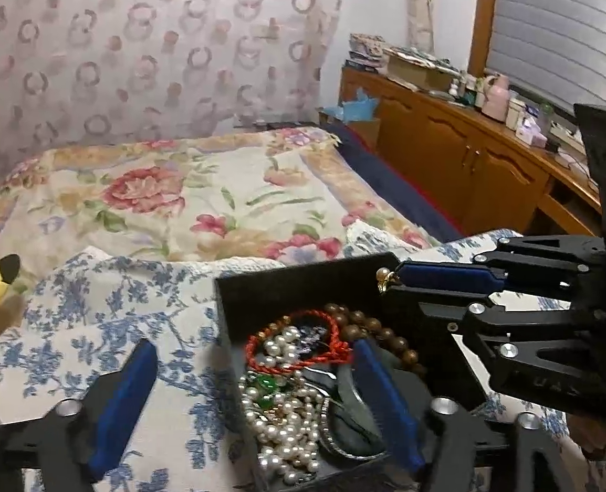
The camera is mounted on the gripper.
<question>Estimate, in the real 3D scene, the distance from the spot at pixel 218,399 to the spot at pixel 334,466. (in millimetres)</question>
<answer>It comes to 84 mm.</answer>
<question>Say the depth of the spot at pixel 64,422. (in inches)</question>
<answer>I'd say 2.1 in.</answer>
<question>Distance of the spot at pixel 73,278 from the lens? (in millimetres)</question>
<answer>I'd estimate 457 mm.</answer>
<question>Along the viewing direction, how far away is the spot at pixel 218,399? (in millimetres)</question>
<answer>183 mm.</answer>
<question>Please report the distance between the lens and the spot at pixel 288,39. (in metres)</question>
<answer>That's 1.689 m.</answer>
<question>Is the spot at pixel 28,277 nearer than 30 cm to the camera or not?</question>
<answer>No</answer>
